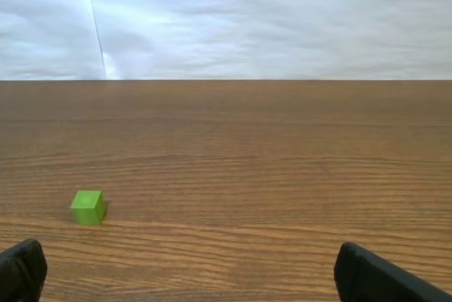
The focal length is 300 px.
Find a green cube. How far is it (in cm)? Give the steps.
Location: (86, 208)
Endpoints: (88, 190), (88, 224)
Apparent size = 224 − 190 = 34 px
Physical size ≈ 3.7 cm
Distance = focal length × physical size ÷ apparent size = 300 × 3.7 ÷ 34 = 32.6 cm
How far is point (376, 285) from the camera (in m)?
0.078
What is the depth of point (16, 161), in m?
0.423
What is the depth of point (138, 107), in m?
0.539
